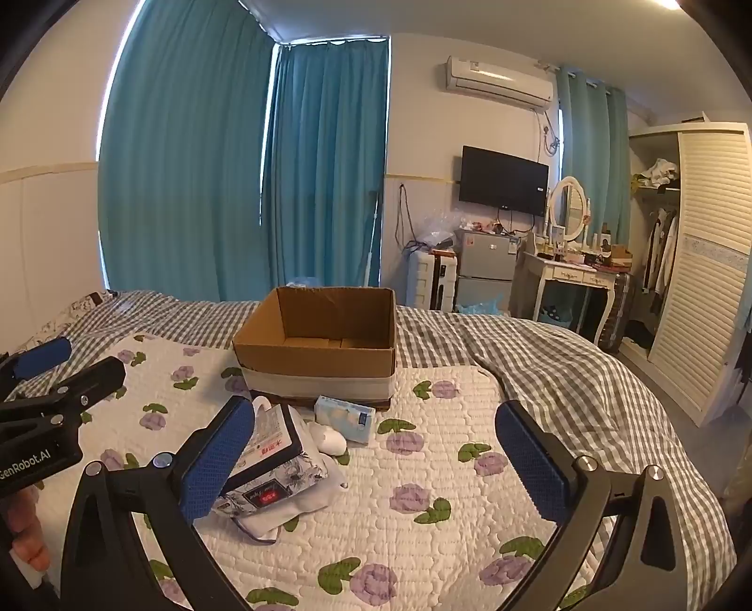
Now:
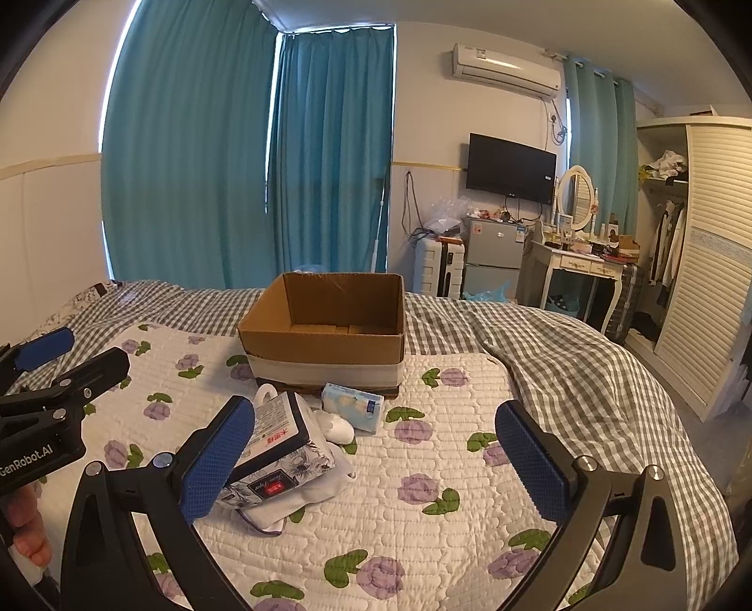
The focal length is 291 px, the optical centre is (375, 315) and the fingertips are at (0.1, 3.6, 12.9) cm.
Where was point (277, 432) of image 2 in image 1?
[271, 443]
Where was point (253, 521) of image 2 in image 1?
[248, 530]
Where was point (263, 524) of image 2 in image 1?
[258, 533]
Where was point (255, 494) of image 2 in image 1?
[250, 503]
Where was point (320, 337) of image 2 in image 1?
[313, 351]
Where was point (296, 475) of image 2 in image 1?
[290, 485]
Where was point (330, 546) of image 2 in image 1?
[324, 554]
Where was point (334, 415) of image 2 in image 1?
[327, 427]
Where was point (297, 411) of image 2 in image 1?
[290, 423]
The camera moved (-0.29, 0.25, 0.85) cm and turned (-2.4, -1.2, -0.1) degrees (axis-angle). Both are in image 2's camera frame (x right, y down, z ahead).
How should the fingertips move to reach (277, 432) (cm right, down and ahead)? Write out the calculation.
Match in image 1: (271, 443)
Lens distortion: too large to triangulate
Depth ≈ 22.0 cm
Right of the camera ≈ -8.2 cm
Down from the camera ≈ 9.9 cm
From the fingertips = (right, down, depth) − fingertips = (-8.2, 9.9, 22.0) − (0.1, 3.6, 12.9) = (-8.3, 6.3, 9.1) cm
Would the fingertips close on that exact spot? no
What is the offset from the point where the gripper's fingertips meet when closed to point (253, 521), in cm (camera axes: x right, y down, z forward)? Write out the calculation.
Match in image 1: (248, 530)
Lens distortion: too large to triangulate
Depth ≈ 20.4 cm
Right of the camera ≈ -11.5 cm
Down from the camera ≈ 19.5 cm
From the fingertips = (right, down, depth) − fingertips = (-11.5, 19.5, 20.4) − (0.1, 3.6, 12.9) = (-11.6, 15.9, 7.5) cm
Would the fingertips close on that exact spot? no
